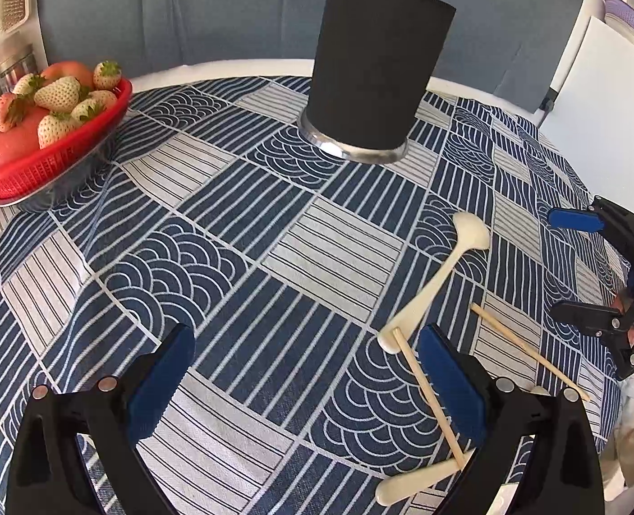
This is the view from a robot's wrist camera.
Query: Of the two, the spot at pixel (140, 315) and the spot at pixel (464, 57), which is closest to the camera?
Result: Pretty sure it's the spot at pixel (140, 315).
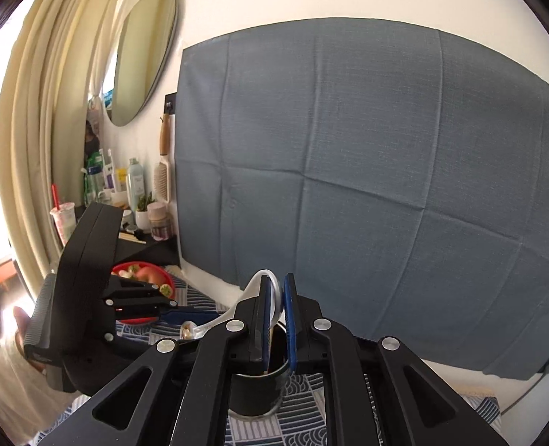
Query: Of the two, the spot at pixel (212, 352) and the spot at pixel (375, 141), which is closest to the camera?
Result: Pretty sure it's the spot at pixel (212, 352).
